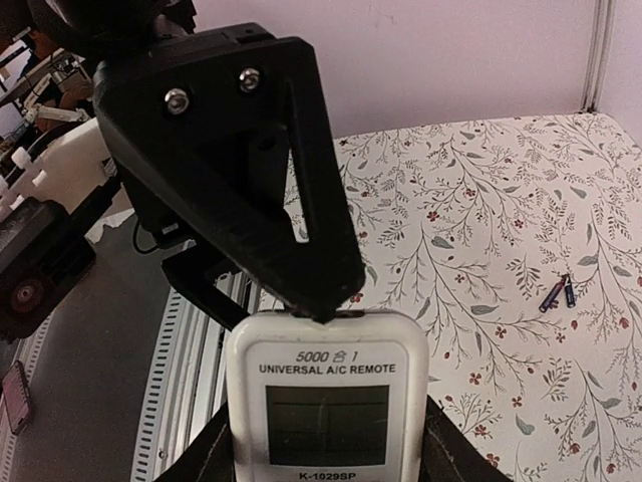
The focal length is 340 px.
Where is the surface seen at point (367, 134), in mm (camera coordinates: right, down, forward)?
(87, -202, 638)

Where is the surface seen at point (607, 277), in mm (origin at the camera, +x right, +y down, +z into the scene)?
(370, 50, 335)

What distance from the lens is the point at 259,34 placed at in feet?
0.31

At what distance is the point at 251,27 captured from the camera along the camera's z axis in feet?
0.34

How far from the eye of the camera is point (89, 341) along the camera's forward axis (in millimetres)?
485

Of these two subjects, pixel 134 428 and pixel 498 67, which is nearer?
pixel 134 428

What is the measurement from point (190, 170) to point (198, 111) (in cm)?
2.0

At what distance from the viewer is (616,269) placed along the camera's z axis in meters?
0.34

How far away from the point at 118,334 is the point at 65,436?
0.20 meters

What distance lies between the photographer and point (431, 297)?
0.40 metres

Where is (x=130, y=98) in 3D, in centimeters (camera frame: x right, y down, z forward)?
(-4.8, -3.5, 7.2)

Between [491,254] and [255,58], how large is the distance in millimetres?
409

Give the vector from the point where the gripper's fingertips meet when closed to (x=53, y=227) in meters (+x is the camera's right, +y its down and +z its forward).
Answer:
(-0.096, -0.056, 0.002)

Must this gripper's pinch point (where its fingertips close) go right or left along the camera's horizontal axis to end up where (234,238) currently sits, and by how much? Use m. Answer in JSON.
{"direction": "left", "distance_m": 0.020}

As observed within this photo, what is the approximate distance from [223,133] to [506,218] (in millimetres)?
451

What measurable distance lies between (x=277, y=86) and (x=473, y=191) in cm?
46.2

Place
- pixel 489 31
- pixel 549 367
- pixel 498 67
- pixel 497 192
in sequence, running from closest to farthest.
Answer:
pixel 549 367
pixel 497 192
pixel 489 31
pixel 498 67

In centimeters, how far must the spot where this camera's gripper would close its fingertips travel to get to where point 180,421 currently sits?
37.4

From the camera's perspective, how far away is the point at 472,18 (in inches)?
19.19

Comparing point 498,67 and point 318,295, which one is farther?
point 498,67

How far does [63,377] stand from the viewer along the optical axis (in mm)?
450

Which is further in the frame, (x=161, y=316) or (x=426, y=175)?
(x=426, y=175)

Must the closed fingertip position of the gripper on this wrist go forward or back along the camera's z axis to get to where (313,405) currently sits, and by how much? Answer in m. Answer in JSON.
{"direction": "back", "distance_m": 0.020}

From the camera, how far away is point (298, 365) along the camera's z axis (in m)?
0.07

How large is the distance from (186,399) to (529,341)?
42.4 centimetres

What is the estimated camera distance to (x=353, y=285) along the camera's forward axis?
7.4 cm

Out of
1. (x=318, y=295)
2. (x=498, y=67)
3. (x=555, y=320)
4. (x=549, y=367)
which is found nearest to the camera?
(x=318, y=295)
